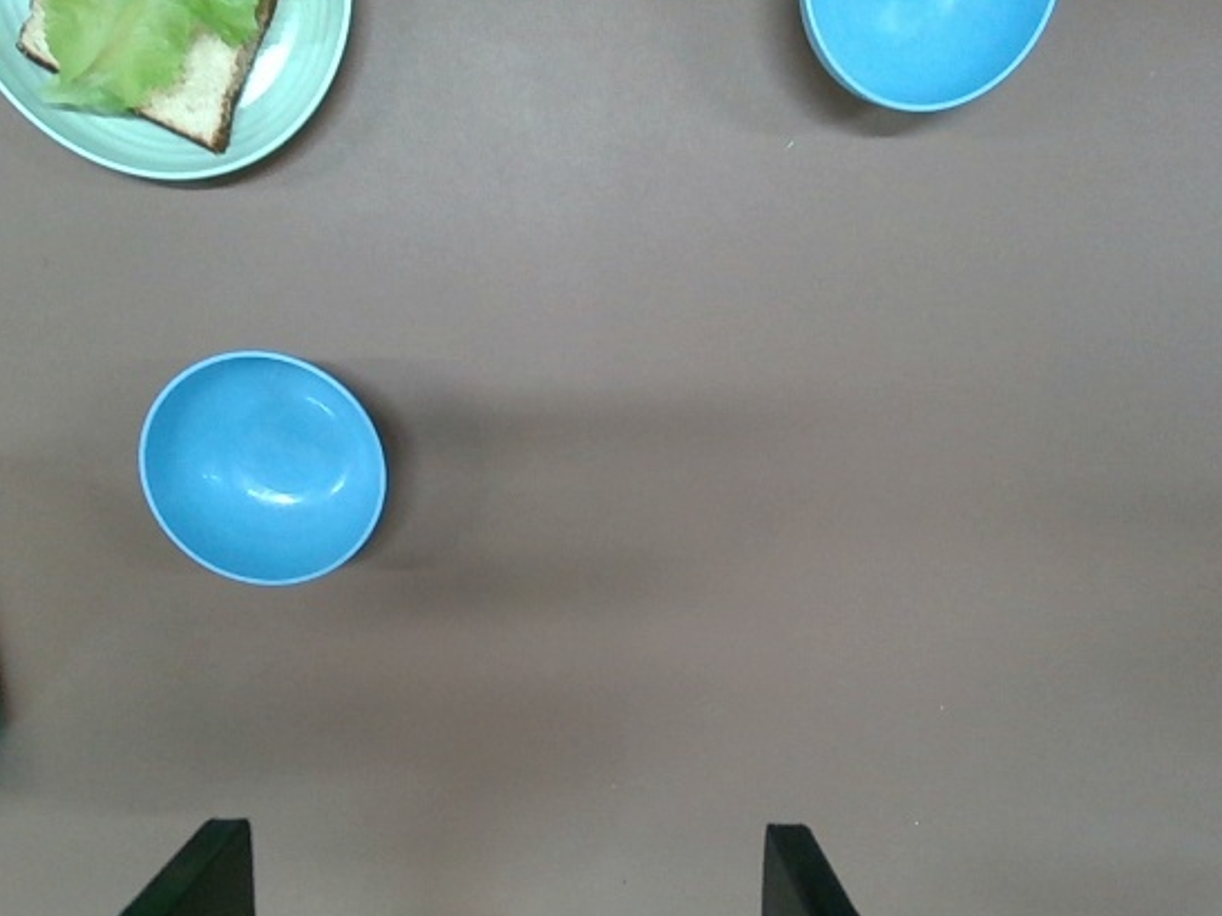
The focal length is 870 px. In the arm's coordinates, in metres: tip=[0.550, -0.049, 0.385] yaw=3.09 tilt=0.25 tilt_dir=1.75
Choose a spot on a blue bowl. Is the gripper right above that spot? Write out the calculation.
Blue bowl: pixel (260, 454)
Going straight down, the gripper lands at: (511, 406)
Error right in the image ≈ -0.153 m
Error up in the image ≈ -0.021 m
Image right, in the arm's axes = (cos(yaw), sin(yaw)) = (cos(3.09), sin(3.09)) = (-0.999, 0.052)
Image up, in the arm's axes = (-sin(yaw), cos(yaw)) = (-0.052, -0.999)
Move = error right × image right + error up × image up = -0.153 × (-0.999, 0.052) + (-0.021) × (-0.052, -0.999) = (0.154, 0.013) m
Goal = tip + move = (0.550, -0.049) + (0.154, 0.013) = (0.704, -0.036) m
Distance to move = √(0.154² + 0.013²) = 0.155 m
Lined up (within 0.02 m)? 0.155 ≥ 0.02, so no
